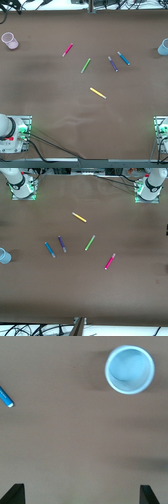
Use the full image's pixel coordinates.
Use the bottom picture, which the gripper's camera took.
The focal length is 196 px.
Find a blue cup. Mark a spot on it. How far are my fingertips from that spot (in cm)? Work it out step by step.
Where the fingertips would meet: at (84, 489), depth ≈ 16.4 cm
Blue cup: at (130, 369), depth ≈ 45.6 cm
Ahead = object depth - fingertip depth = 45.6 - 16.4 = 29.2 cm
Right of the fingertips ≈ 8.8 cm
Down from the fingertips ≈ -17.4 cm
Straight-line distance = √(ahead² + right² + down²) = √(29.2² + 8.8² + (-17.4)²) = 35.1 cm
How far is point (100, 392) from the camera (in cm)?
48.5
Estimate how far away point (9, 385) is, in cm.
48.4
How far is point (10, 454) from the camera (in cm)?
56.7
